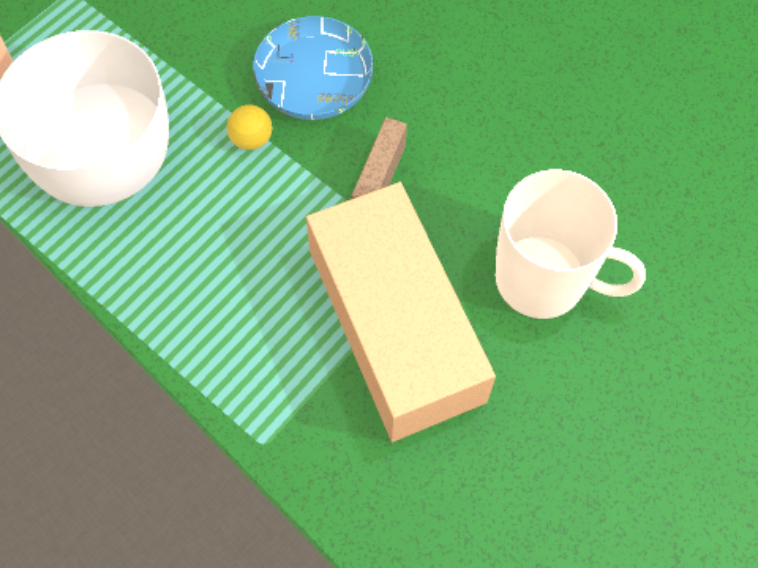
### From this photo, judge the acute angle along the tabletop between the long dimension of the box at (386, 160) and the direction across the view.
about 70°

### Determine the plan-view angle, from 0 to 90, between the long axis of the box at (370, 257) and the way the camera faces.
about 24°

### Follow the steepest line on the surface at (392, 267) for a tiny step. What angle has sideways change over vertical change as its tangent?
about 90°

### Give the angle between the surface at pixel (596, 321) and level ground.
about 0°

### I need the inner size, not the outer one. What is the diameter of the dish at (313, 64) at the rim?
about 11.5 centimeters

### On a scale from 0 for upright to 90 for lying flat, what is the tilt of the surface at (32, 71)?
about 2°

